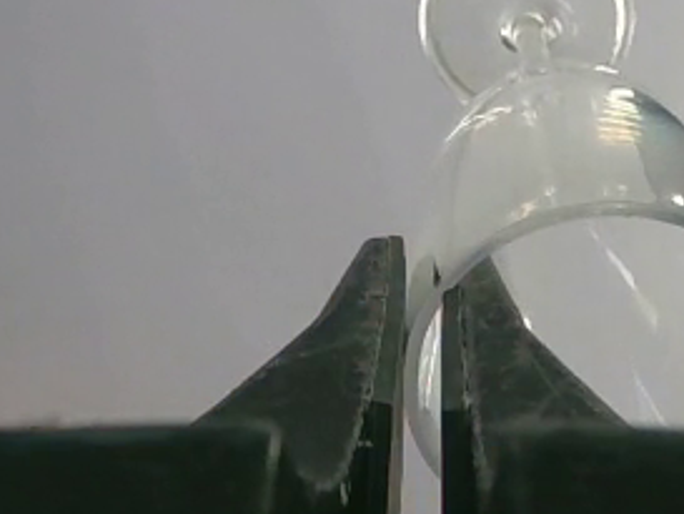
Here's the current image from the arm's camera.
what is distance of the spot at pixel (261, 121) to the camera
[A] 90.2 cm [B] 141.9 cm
A
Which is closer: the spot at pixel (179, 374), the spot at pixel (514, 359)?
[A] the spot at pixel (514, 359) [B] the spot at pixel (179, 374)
A
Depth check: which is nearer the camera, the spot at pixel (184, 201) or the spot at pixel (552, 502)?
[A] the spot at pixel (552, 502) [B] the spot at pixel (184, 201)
A
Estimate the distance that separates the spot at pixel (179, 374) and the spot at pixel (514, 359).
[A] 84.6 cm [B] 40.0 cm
A
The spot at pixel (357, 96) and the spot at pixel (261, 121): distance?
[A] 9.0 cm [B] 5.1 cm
A
